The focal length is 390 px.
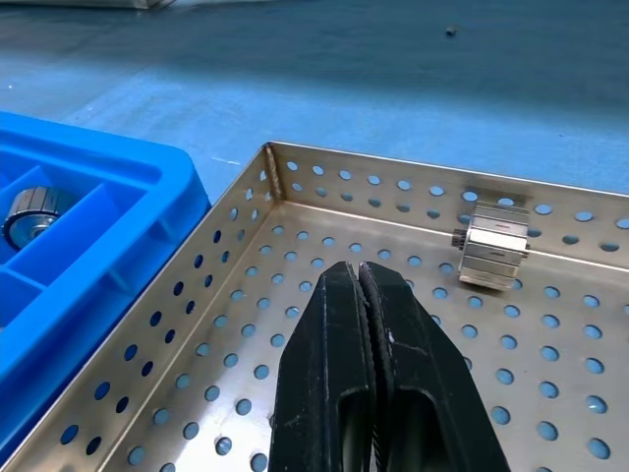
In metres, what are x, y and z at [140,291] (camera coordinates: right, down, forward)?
(-0.063, 0.019, 0.142)

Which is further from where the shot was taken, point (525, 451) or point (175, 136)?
point (175, 136)

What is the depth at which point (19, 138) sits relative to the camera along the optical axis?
0.19 metres

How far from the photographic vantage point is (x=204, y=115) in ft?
1.01

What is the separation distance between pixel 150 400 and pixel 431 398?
13.1cm

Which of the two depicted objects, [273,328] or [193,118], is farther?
[193,118]

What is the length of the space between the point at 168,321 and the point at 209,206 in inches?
2.07

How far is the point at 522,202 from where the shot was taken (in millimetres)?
164

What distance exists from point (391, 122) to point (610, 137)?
0.13 meters

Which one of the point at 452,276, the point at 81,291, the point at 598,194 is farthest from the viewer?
the point at 452,276

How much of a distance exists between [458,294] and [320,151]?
9.1 cm

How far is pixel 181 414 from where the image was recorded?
14.8 cm

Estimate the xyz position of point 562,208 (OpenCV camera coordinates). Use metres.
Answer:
(0.106, -0.013, 0.159)

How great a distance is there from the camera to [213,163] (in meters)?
0.26

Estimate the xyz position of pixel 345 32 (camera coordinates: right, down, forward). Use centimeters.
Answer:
(3.6, -20.8, 38.3)

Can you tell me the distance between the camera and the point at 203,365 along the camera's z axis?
160 millimetres

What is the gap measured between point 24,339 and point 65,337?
1.2 cm

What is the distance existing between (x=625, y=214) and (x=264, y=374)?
158 millimetres

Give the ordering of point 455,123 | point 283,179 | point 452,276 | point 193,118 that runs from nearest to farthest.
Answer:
point 452,276 → point 283,179 → point 455,123 → point 193,118

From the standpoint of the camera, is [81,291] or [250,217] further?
[250,217]

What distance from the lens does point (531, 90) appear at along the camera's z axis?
0.885 ft

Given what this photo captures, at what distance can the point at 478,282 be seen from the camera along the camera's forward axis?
161 millimetres

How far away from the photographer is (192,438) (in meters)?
0.14
